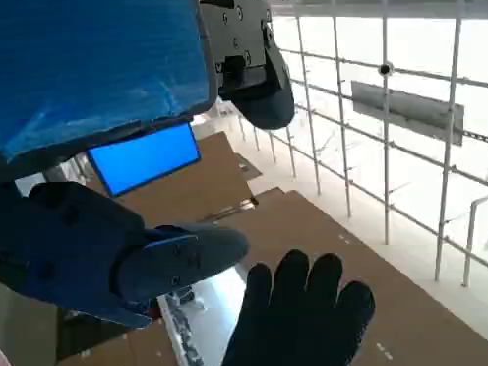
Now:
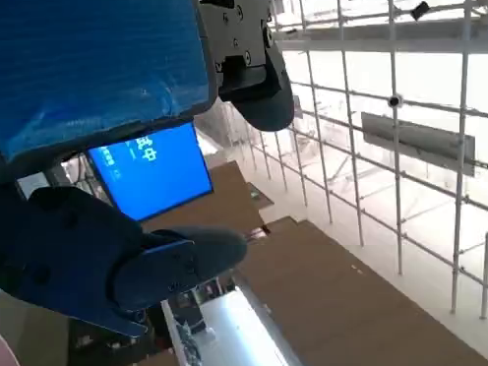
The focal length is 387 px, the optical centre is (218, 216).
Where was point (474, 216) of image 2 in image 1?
[460, 186]
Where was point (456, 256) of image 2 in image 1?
[441, 225]
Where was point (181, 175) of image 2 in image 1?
[167, 143]
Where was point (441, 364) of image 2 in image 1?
[423, 330]
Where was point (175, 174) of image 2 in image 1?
[161, 142]
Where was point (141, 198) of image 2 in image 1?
[126, 167]
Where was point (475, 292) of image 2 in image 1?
[458, 261]
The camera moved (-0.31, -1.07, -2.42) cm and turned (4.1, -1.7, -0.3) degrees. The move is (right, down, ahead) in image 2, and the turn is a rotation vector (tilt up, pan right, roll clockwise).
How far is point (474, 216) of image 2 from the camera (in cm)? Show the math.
Match in image 1: (460, 186)
Lens distortion: small
With the camera's turn undone = (460, 186) rotated by (-4.1, 1.7, 0.3) degrees = (476, 215)
Parallax in x = 476 - 474 = 2 px, too small to triangulate
Estimated depth ~ 308.8 cm
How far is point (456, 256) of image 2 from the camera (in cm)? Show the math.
Match in image 1: (441, 225)
Lens distortion: small
With the camera's turn undone = (441, 225) rotated by (-4.1, 1.7, 0.3) degrees = (457, 254)
Parallax in y = 254 - 256 = -2 px, too small to triangulate
Estimated depth ~ 325.7 cm
